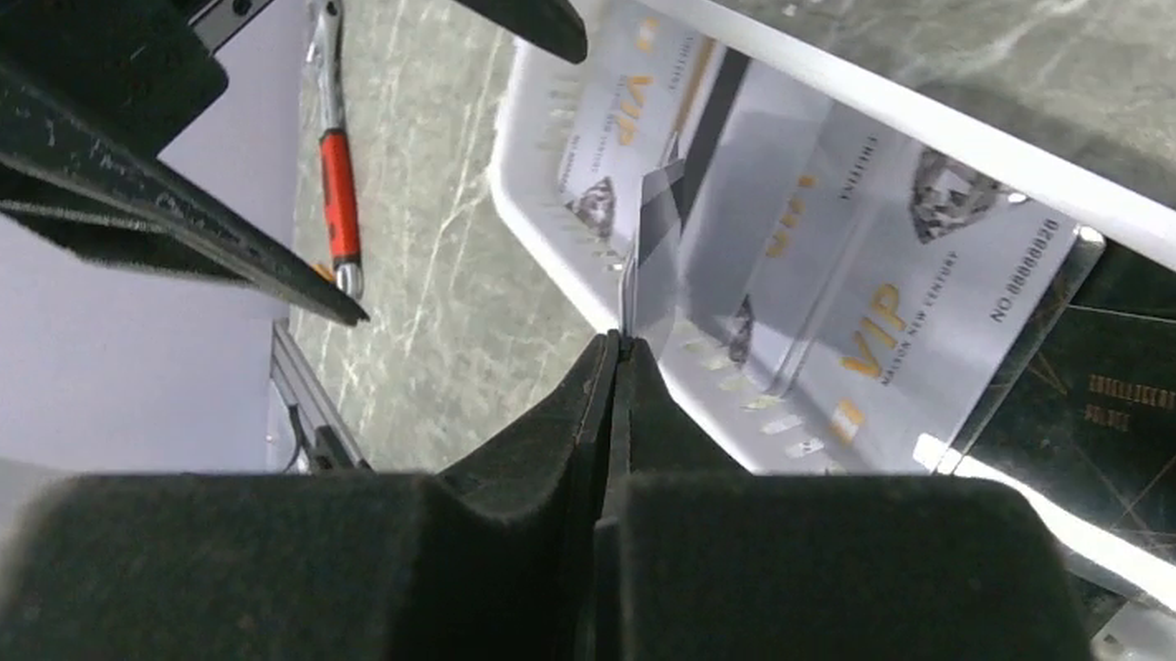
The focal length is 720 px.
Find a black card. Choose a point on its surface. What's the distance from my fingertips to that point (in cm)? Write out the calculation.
Where the fingertips would meet: pixel (618, 351), depth ≈ 14.9 cm
Black card: pixel (1122, 430), depth ≈ 13.8 cm
Ahead = object depth − fingertip depth = 13.8 − 14.9 = -1.1 cm
Right of the fingertips ≈ 9.8 cm
Down from the fingertips ≈ 1.4 cm
Distance = √(ahead² + right² + down²) = √((-1.1)² + 9.8² + 1.4²) = 10.0 cm
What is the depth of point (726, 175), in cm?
22.3
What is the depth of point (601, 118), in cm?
27.2
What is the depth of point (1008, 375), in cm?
15.6
